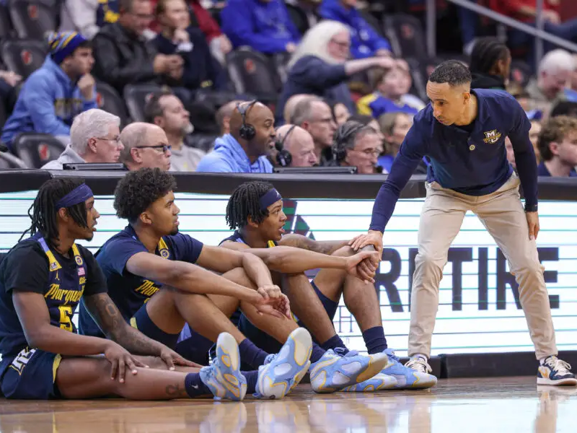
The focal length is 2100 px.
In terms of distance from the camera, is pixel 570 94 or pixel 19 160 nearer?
pixel 19 160

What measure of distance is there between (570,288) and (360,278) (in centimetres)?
276

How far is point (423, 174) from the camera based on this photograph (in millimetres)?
15242

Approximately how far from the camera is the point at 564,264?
13594 mm

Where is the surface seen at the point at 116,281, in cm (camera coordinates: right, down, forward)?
(-89, 33, 1084)

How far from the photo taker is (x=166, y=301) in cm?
1033

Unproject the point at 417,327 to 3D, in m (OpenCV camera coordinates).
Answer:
(0.70, 0.60, 11.43)

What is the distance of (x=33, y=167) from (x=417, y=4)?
12.7 meters

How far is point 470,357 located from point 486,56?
266 cm

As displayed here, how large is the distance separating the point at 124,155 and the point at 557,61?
8.90m

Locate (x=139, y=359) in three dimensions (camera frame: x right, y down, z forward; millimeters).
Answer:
(-705, 678, 9961)

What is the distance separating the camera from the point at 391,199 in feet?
36.6

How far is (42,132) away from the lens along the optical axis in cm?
1609

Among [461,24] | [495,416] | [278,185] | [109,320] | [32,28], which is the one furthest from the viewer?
[461,24]

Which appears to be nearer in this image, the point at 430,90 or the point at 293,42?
the point at 430,90

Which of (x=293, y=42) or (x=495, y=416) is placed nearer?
(x=495, y=416)

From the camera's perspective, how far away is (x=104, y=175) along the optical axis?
38.6ft

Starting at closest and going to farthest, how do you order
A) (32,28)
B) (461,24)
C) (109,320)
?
(109,320)
(32,28)
(461,24)

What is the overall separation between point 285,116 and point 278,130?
208 cm

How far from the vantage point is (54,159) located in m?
15.2

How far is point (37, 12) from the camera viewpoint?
20.0 m

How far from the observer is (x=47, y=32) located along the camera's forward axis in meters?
19.8

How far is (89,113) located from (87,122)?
0.12 m
